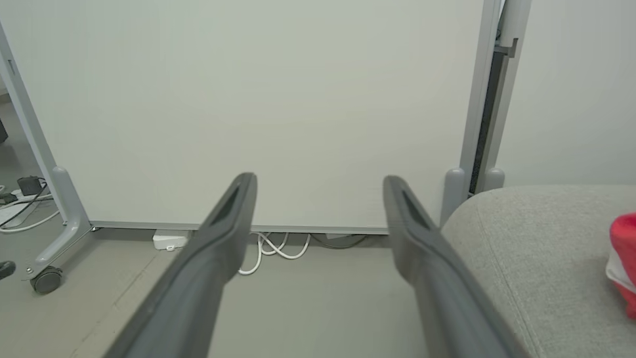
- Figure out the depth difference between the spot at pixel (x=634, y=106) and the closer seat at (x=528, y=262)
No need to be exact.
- 28 centimeters
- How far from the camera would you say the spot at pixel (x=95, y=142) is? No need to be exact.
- 76 centimeters
